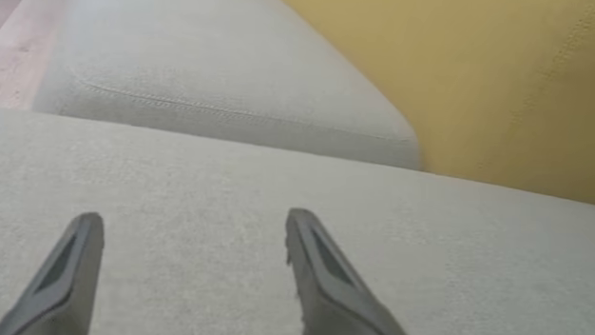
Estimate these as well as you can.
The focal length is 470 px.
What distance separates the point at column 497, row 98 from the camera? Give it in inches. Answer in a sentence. The point at column 497, row 98 lies at roughly 28.4 inches from the camera.
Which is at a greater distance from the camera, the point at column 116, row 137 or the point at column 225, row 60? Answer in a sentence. Of the pair the point at column 116, row 137 and the point at column 225, row 60, the one farther out is the point at column 225, row 60.
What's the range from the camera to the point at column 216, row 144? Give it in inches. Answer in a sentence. The depth of the point at column 216, row 144 is 17.2 inches.
